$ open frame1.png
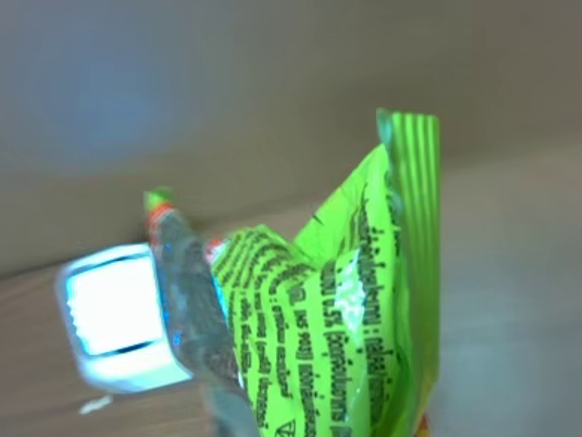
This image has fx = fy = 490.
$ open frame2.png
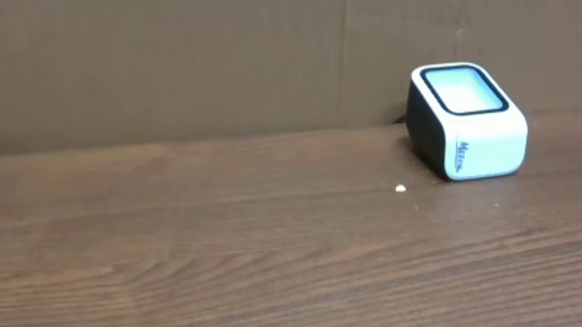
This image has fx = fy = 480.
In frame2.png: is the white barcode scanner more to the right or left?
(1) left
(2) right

(2) right

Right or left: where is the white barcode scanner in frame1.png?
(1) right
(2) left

(2) left

